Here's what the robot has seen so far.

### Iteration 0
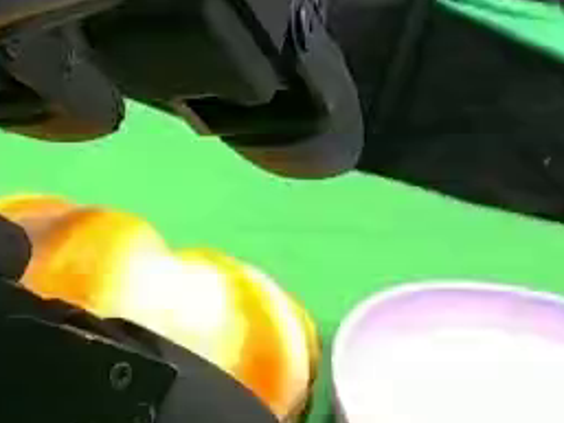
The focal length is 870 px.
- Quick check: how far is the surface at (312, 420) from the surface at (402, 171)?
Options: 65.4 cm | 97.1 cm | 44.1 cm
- 65.4 cm
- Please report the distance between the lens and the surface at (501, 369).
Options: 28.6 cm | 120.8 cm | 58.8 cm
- 28.6 cm

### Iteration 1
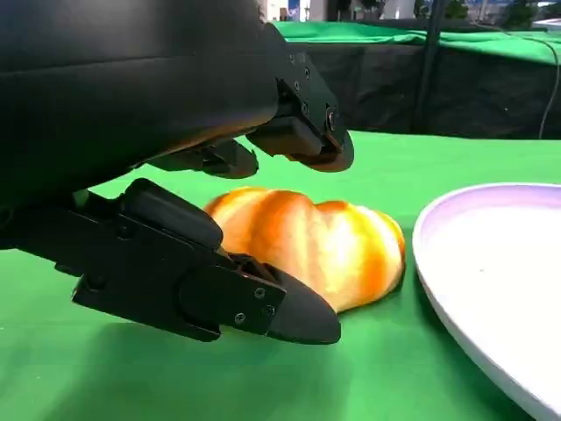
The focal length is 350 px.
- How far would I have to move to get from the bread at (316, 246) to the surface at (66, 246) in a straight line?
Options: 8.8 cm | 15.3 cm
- 8.8 cm

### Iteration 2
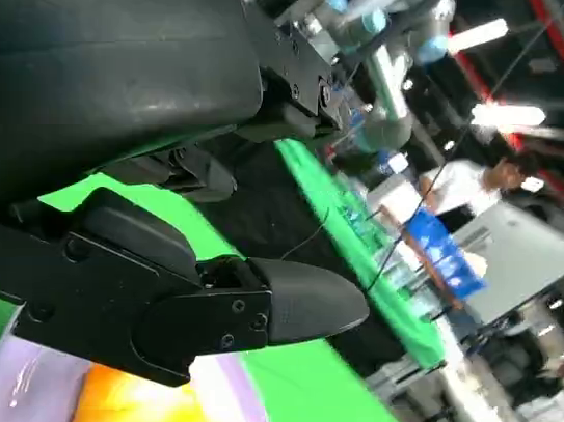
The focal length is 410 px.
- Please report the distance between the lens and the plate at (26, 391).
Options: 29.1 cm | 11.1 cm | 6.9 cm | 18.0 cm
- 18.0 cm
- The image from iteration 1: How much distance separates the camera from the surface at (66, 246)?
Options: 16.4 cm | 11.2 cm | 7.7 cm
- 7.7 cm
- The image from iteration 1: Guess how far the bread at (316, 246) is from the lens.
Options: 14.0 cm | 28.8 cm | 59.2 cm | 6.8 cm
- 14.0 cm
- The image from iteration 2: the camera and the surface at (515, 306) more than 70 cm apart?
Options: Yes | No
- Yes
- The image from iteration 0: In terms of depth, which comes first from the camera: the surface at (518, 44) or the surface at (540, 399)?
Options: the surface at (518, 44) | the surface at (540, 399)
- the surface at (540, 399)
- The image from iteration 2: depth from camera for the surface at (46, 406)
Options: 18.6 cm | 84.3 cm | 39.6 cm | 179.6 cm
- 18.6 cm
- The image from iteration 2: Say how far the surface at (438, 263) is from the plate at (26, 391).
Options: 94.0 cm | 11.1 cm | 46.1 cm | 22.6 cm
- 94.0 cm
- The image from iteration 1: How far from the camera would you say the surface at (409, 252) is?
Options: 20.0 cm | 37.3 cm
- 20.0 cm
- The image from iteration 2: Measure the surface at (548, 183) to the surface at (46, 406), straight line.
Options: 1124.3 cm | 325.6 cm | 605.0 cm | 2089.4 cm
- 605.0 cm
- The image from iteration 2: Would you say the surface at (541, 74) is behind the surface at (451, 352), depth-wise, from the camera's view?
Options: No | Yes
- Yes
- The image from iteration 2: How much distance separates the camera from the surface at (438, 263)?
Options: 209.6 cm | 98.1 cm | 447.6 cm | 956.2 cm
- 98.1 cm
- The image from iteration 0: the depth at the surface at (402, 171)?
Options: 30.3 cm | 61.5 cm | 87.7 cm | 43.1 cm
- 87.7 cm
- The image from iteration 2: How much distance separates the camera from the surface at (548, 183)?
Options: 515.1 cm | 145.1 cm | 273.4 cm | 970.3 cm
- 515.1 cm
